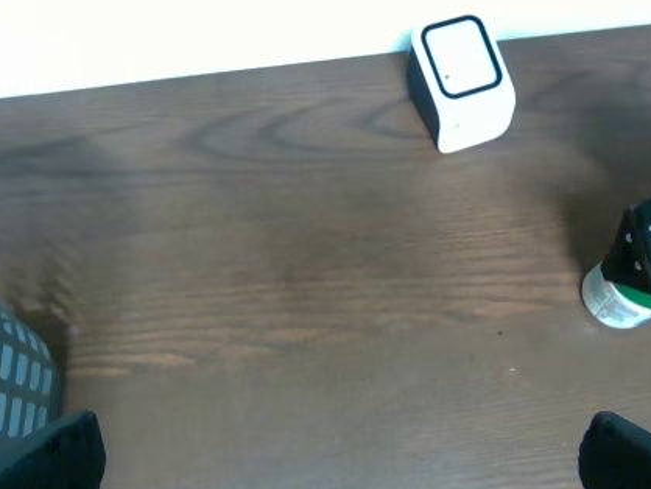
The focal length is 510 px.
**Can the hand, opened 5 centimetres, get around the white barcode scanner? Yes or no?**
No

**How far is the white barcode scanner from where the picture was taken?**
52.3 centimetres

